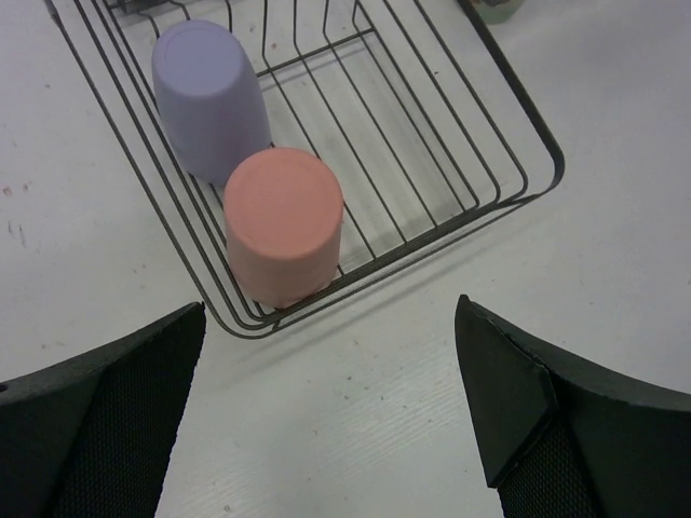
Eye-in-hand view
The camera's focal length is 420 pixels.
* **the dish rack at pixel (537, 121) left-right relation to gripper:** Right
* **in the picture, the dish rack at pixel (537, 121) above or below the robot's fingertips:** Above
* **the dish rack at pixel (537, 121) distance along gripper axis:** 18.4 centimetres
